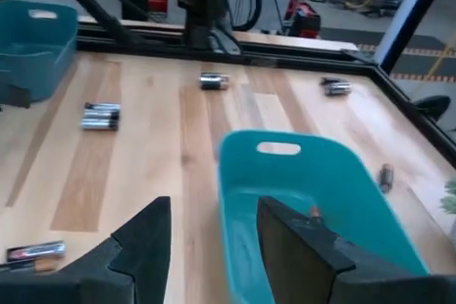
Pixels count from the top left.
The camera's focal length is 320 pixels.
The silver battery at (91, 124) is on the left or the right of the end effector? left
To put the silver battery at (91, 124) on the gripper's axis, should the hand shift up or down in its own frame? down
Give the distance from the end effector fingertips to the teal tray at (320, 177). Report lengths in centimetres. 29.2
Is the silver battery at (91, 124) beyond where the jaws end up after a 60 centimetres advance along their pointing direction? No.
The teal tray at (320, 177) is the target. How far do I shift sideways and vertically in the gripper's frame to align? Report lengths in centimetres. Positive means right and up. 14.7, -9.4
